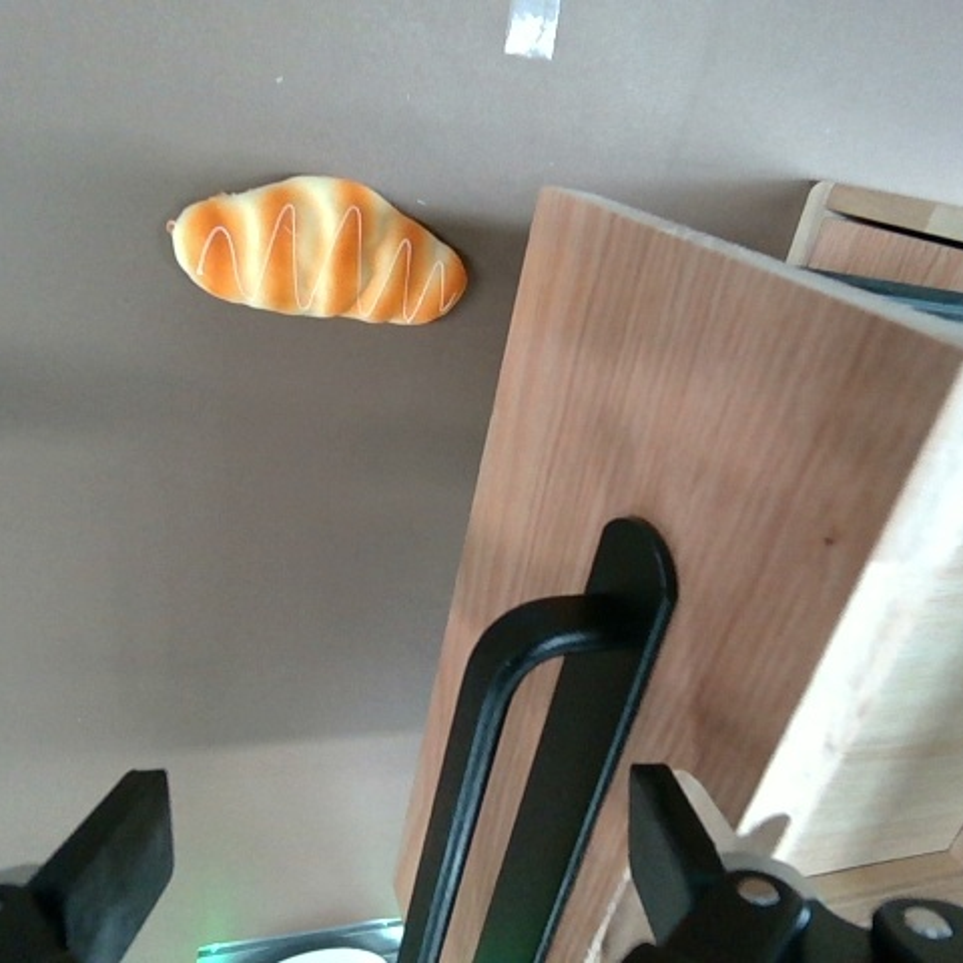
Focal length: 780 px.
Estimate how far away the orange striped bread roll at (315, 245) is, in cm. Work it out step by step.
Real size ≈ 13.1 cm
Edges: (170, 231), (460, 260)
Apparent size = √((460 - 170)² + (260 - 231)²) = 291 px
Distance from the camera = focal length · real size / apparent size = 780 · 13.1 / 291 = 35.1 cm
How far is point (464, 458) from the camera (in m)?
0.451
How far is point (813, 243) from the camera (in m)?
0.439
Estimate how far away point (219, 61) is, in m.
0.324
